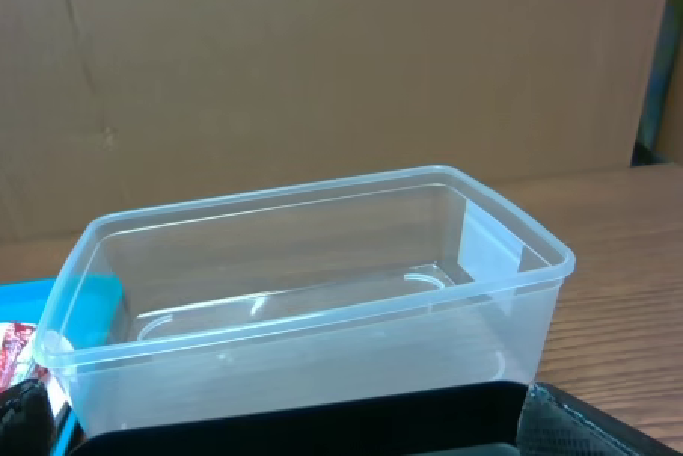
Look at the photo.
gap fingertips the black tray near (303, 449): 0.21 meters
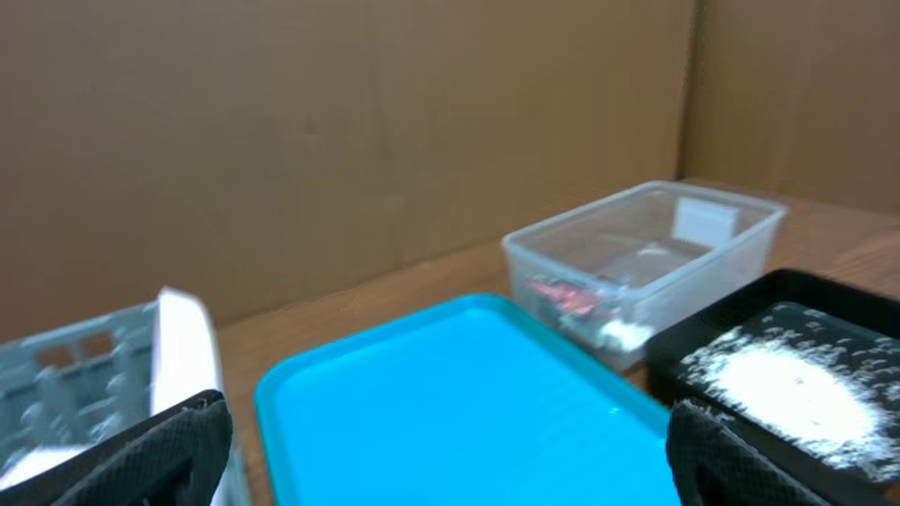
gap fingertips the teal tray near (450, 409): 0.35 meters
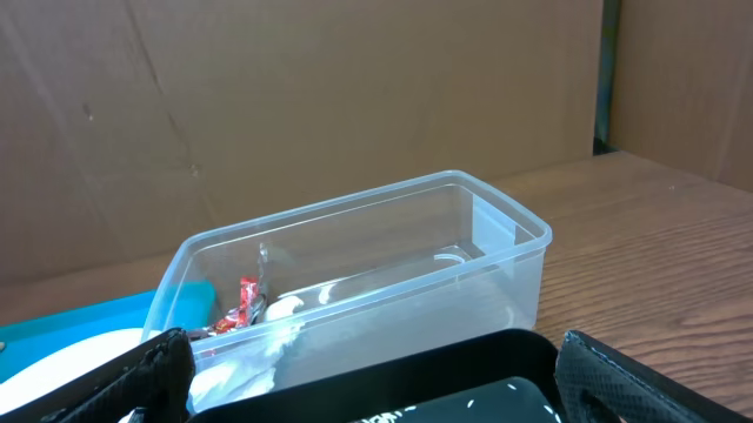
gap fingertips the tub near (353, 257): 0.36 meters
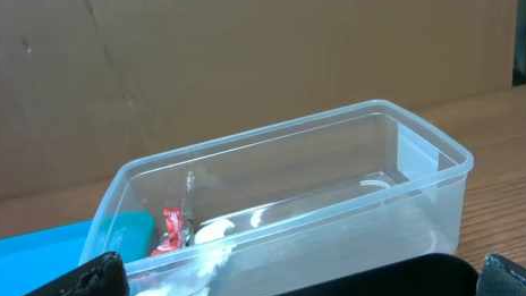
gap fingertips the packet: 0.31 meters
